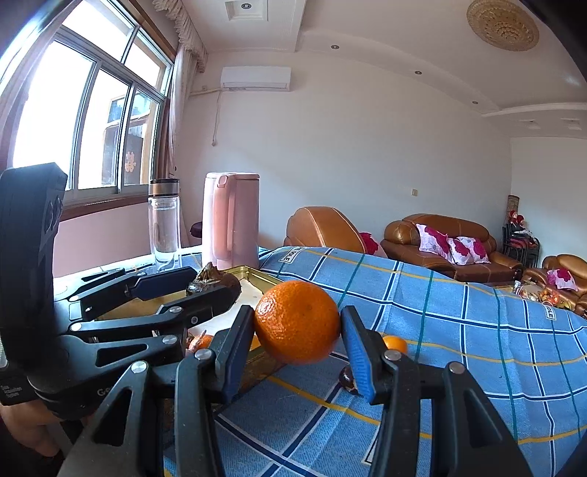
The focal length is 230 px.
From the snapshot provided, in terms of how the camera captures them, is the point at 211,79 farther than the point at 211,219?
Yes

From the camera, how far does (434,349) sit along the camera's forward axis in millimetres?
258

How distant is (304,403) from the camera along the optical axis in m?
0.186

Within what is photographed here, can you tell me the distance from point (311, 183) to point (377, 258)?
2.159m

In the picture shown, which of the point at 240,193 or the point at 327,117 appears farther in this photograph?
the point at 327,117

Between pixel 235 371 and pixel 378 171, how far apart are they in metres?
2.803

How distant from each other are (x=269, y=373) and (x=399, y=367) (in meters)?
0.197

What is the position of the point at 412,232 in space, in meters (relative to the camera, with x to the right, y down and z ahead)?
(1.309, -0.223, 2.304)

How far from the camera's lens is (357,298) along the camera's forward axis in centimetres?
39.4

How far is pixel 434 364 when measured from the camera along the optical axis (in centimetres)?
22.9

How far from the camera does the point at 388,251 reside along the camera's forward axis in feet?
7.684

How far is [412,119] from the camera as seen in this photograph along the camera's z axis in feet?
7.558

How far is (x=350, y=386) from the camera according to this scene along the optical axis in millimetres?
197

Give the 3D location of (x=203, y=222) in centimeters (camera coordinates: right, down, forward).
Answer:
(-20.6, -6.7, 46.8)

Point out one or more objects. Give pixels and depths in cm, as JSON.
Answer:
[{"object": "mangosteen", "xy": [213, 282], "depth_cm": 15.6}]

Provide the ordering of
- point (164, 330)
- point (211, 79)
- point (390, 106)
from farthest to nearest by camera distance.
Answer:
point (390, 106) > point (211, 79) > point (164, 330)

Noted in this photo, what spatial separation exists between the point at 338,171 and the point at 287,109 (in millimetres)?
946

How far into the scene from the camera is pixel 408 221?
2.514 metres
